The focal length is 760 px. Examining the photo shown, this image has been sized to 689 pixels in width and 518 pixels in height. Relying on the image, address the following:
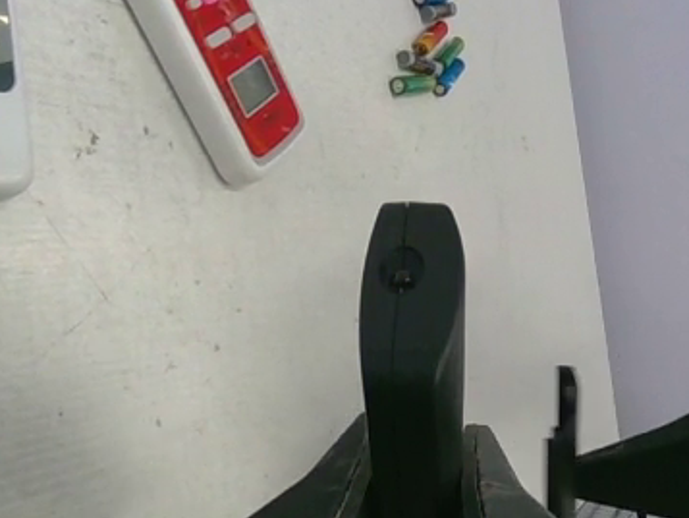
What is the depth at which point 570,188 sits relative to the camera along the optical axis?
0.738m

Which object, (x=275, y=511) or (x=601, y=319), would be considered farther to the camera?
(x=601, y=319)

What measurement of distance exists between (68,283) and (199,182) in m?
0.073

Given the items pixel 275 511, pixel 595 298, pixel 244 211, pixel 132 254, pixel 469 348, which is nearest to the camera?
pixel 275 511

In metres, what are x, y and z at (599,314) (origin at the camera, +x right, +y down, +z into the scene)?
(0.266, 0.056, 0.768)

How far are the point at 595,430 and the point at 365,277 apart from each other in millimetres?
665

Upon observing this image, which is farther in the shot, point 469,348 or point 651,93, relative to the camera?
point 651,93

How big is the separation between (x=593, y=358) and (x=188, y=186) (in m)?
0.541

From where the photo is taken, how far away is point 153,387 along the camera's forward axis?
0.260 metres

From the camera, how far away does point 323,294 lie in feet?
1.154

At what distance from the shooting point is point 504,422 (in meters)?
0.511

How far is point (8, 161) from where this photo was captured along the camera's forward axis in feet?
0.708

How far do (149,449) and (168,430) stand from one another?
0.011 meters

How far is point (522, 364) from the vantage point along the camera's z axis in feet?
1.828

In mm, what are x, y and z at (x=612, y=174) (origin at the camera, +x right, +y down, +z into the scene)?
(290, -92, 805)

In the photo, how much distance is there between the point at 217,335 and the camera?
0.952 feet

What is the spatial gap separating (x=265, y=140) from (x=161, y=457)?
0.126 m

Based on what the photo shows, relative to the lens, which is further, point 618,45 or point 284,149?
point 618,45

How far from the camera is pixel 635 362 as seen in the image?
793mm

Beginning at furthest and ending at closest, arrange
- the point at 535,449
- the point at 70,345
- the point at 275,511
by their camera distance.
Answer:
the point at 535,449
the point at 70,345
the point at 275,511

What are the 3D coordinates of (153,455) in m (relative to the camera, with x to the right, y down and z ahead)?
(-0.063, 0.065, 0.254)

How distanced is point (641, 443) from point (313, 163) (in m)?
0.198

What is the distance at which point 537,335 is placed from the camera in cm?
59.2
